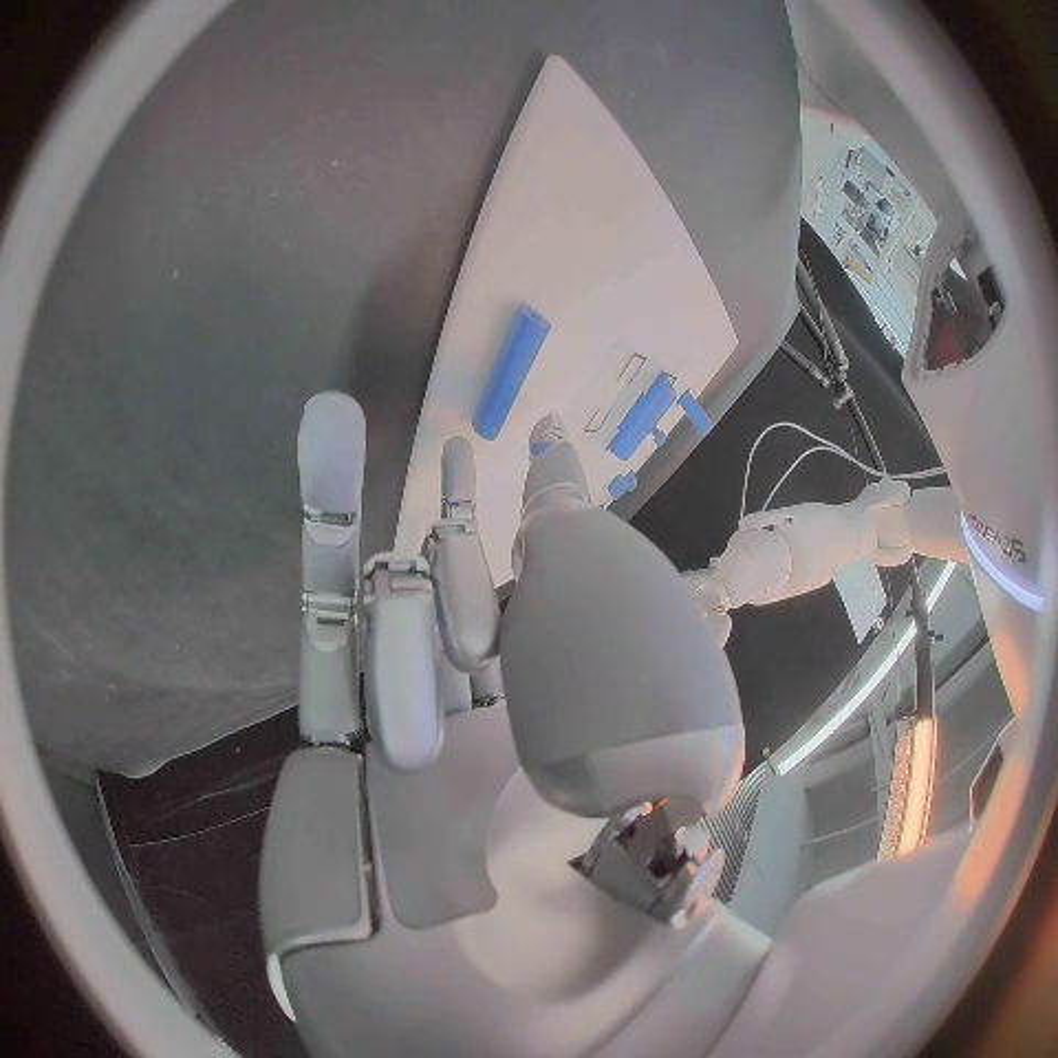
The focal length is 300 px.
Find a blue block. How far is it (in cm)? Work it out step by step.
Position in the image: (527, 331)
Opposite edges: (482, 434), (536, 313)
Size in pixels = √((536 - 482)² + (434 - 313)²) = 133 px
True size ≈ 4.8 cm
Depth = focal length · true size / size in pixels = 300 · 4.8 / 133 = 10.8 cm
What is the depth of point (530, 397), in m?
0.153
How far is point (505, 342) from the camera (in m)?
0.115
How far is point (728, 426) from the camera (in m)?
0.689
